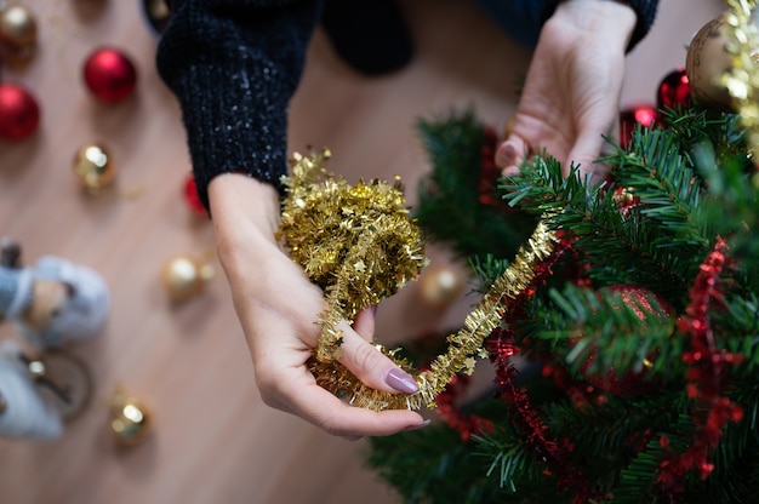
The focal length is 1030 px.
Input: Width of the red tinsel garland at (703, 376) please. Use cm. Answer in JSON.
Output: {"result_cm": 2.2}
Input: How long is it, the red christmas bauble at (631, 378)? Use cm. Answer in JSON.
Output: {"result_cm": 7.9}
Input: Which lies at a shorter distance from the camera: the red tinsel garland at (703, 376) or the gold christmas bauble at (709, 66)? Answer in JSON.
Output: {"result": "red tinsel garland"}
